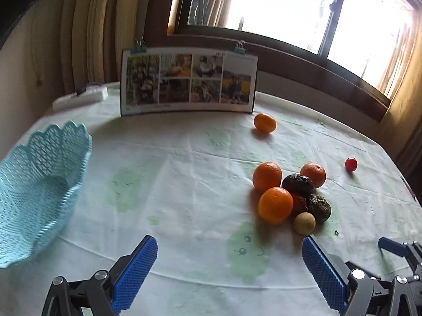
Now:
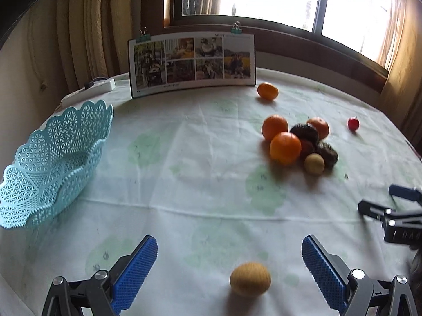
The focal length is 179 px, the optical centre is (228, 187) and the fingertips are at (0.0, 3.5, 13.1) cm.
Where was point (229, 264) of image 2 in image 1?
out of view
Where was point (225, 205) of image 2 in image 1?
[204, 269]
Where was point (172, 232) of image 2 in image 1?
[149, 294]
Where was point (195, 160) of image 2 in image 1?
[176, 210]
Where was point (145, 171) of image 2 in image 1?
[122, 218]
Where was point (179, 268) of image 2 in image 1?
out of view
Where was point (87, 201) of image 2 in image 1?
[64, 241]
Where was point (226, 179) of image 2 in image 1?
[207, 238]
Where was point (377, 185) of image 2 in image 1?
[367, 239]
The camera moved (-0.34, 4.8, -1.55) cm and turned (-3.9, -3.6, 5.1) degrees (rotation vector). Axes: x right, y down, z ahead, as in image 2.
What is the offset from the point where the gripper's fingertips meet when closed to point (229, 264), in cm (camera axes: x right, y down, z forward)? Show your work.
Same point in image 1: out of view, so can't triangulate
Estimated depth ≈ 13.2 cm
Right of the camera ≈ 0.1 cm
Down from the camera ≈ 6.1 cm
Offset = (right, down, depth) − fingertips = (0.1, 6.1, 13.2) − (0.0, 3.5, 13.1) = (0.1, 2.6, 0.1) cm
Between the fingers? no
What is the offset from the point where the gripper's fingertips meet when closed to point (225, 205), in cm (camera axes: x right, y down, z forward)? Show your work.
Same point in image 1: (204, 269)
Lens distortion: too large to triangulate
Estimated depth ≈ 16.7 cm
Right of the camera = (x − centre x) × depth / focal length = (225 − 228) × 16.7 / 179 = -0.3 cm
Down from the camera = (y − centre y) × depth / focal length = (205 − 187) × 16.7 / 179 = 1.7 cm
Offset = (right, down, depth) − fingertips = (-0.3, 1.7, 16.7) − (0.0, 3.5, 13.1) = (-0.3, -1.8, 3.6) cm
Between the fingers? no
